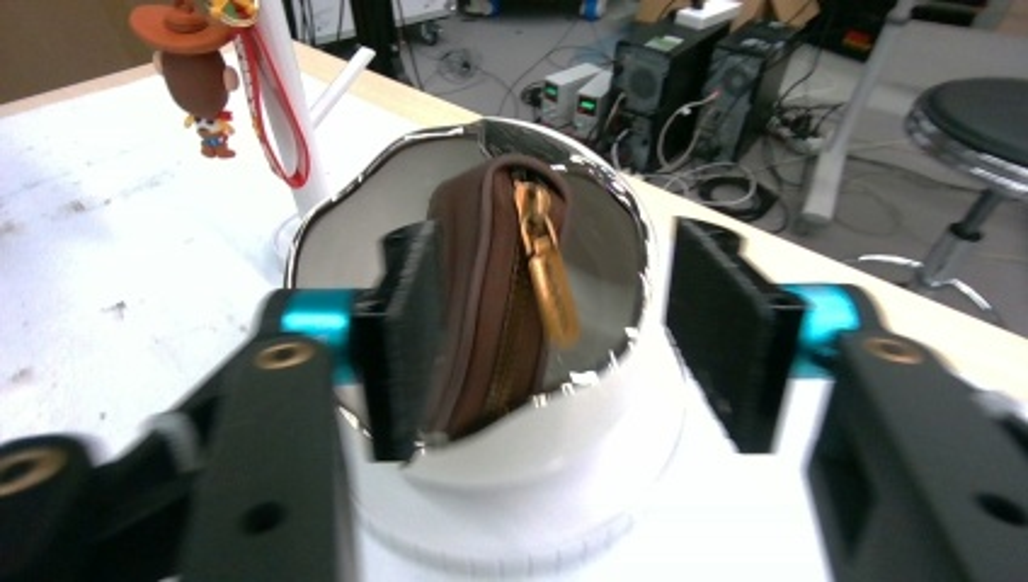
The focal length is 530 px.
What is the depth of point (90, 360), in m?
0.26
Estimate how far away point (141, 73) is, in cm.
51.1
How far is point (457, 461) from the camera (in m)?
0.16
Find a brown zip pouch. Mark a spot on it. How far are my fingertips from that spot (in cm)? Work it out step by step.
Where the fingertips would meet: at (554, 321), depth ≈ 11.2 cm
Brown zip pouch: at (498, 207), depth ≈ 14.2 cm
Forward = object depth - fingertip depth = 14.2 - 11.2 = 3.0 cm
Right of the fingertips ≈ -1.3 cm
Down from the fingertips ≈ -2.9 cm
Total distance = √(forward² + right² + down²) = √(3.0² + (-1.3)² + (-2.9)²) = 4.4 cm
